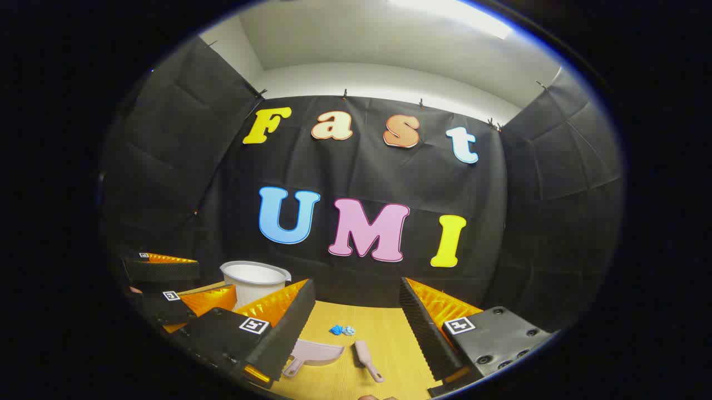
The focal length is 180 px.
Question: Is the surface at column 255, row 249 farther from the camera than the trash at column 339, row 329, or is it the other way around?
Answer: The surface at column 255, row 249.

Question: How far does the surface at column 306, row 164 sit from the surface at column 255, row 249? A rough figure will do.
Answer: 0.55 m.

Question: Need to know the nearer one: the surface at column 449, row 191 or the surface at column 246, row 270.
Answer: The surface at column 246, row 270.

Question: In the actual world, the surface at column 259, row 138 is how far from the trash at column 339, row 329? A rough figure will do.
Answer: 1.13 m.

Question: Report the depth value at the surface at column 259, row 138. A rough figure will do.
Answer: 0.84 m.

